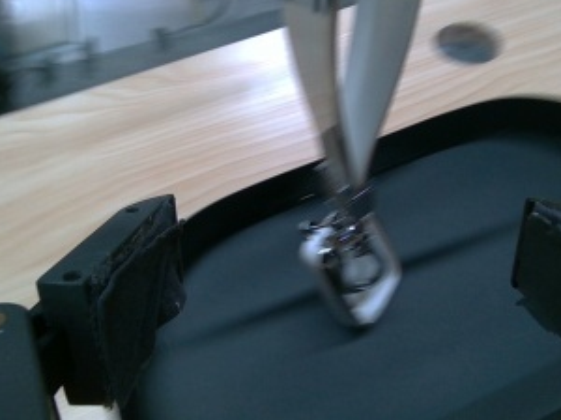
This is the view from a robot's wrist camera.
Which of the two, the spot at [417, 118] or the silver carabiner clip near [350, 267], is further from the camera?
spot at [417, 118]

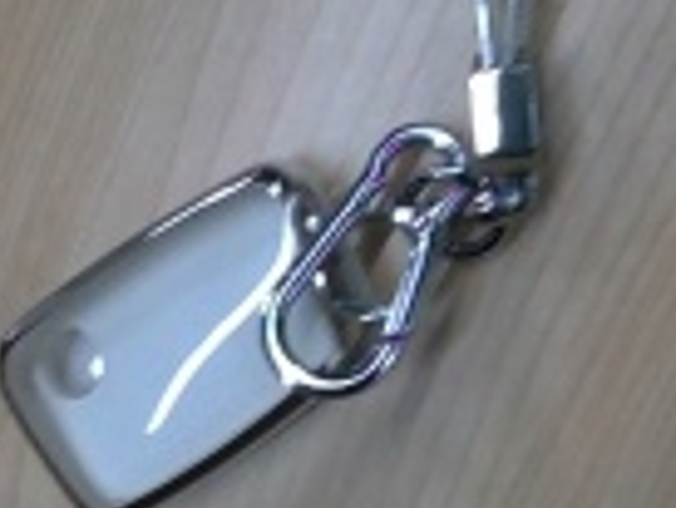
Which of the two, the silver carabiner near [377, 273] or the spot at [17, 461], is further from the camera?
spot at [17, 461]

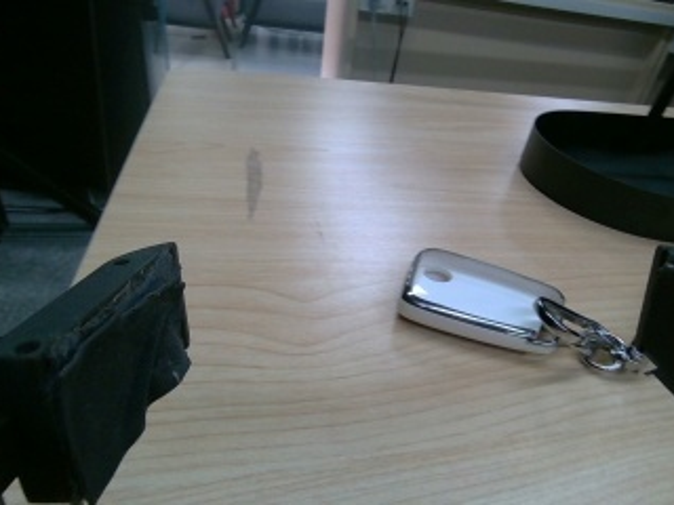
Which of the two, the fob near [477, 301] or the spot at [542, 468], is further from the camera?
fob near [477, 301]

